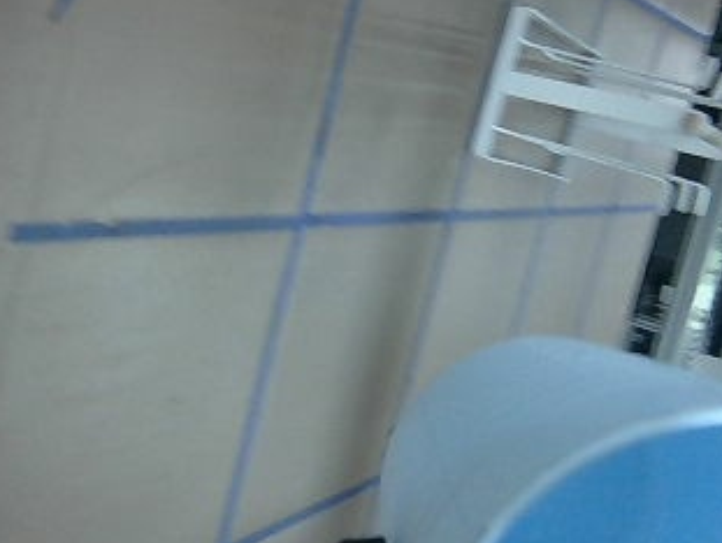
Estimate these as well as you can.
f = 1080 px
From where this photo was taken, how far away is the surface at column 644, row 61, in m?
1.263 meters
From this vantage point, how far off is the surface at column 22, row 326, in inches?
20.1 inches
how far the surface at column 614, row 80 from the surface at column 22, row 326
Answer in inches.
31.3 inches
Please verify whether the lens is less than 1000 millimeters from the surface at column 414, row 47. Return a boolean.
true
